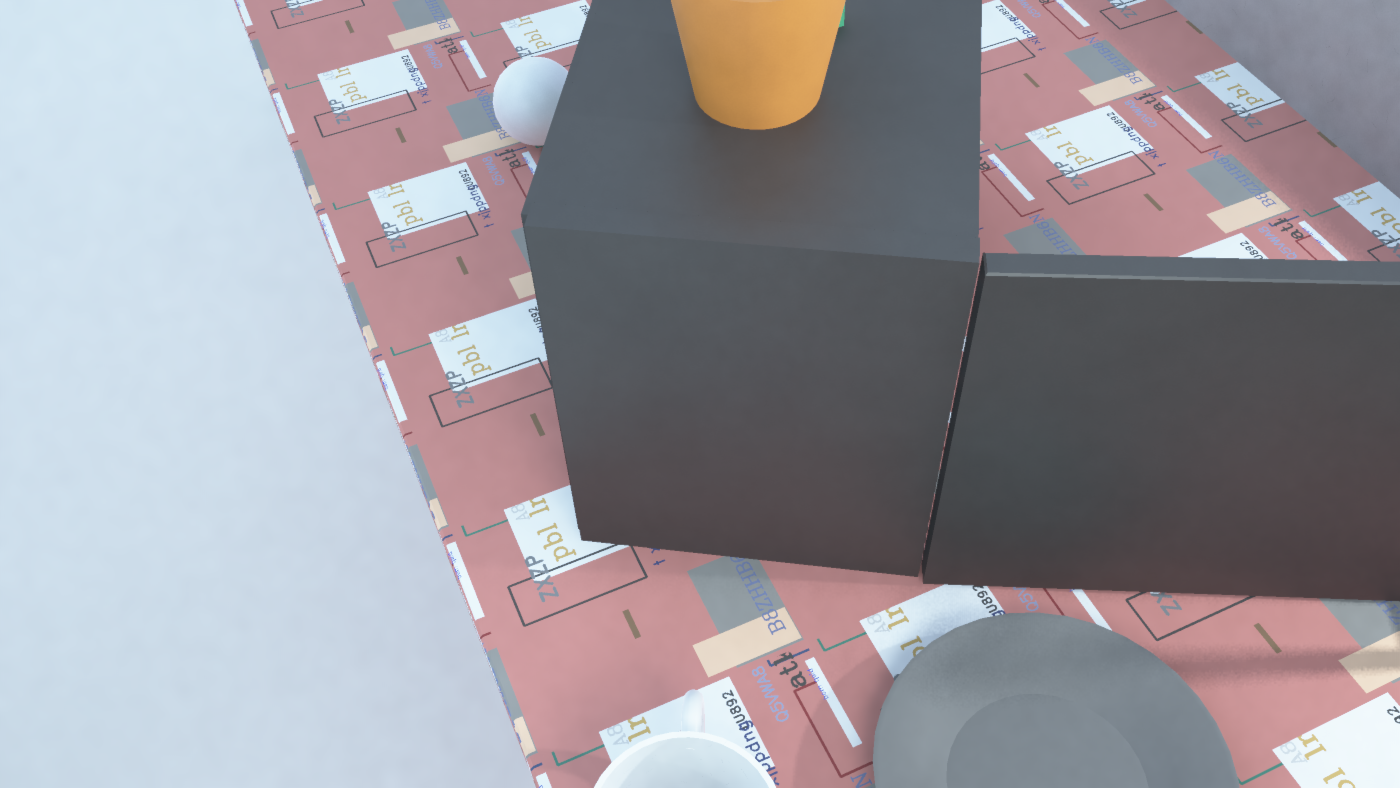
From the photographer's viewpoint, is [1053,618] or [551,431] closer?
[1053,618]

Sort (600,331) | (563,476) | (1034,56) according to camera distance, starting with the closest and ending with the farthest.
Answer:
1. (600,331)
2. (563,476)
3. (1034,56)

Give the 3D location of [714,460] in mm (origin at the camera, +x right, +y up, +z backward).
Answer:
(8, -36, -704)

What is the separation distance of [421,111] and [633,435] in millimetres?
473

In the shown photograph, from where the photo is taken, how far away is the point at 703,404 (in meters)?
0.667

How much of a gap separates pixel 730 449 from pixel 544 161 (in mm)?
184

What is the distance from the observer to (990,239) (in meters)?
0.940

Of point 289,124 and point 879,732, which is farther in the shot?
point 289,124

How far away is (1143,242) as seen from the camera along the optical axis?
93.4 centimetres

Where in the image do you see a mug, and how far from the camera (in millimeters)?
[686, 759], 634 millimeters

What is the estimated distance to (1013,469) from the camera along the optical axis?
667 mm

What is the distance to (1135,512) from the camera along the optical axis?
2.264 ft

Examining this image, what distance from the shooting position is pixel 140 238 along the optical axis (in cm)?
199.0

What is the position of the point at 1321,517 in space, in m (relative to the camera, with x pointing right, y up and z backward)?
(0.327, -0.065, -0.683)

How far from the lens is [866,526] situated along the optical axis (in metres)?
0.732

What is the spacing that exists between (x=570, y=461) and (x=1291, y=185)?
599mm

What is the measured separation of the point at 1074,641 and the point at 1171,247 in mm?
348

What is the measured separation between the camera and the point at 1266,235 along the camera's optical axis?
93.5 centimetres
